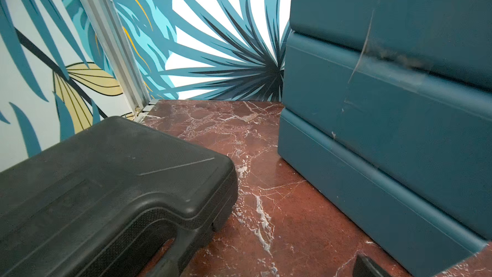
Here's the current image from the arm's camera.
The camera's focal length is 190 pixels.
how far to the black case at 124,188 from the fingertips 0.135 meters.
